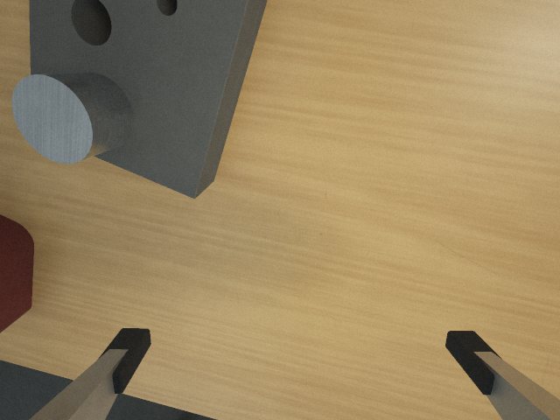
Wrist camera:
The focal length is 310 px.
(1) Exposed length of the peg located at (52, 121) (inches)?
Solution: around 1 inch
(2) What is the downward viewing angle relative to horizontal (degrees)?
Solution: around 63 deg
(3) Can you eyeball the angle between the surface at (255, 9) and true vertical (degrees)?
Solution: around 0 deg
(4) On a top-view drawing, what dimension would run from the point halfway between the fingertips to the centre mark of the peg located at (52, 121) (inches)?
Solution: around 5 inches
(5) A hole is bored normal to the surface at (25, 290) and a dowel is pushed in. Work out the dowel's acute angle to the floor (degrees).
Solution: around 0 deg
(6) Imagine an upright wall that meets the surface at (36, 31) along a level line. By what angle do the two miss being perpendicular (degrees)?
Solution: around 0 deg
